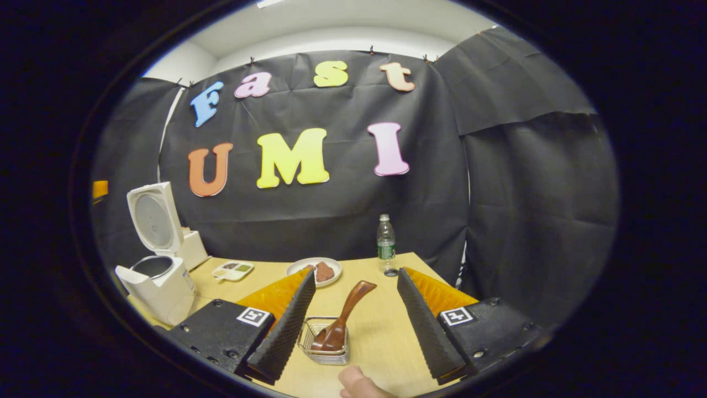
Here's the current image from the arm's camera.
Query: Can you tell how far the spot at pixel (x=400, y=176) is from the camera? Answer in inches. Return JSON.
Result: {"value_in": 31.2}
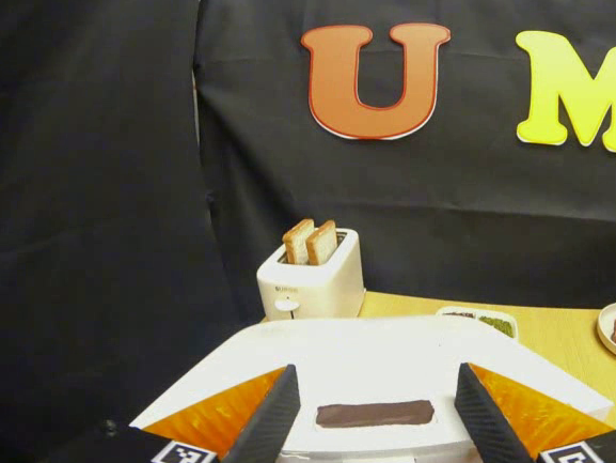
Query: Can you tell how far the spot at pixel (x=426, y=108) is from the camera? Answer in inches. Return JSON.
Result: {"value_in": 24.4}
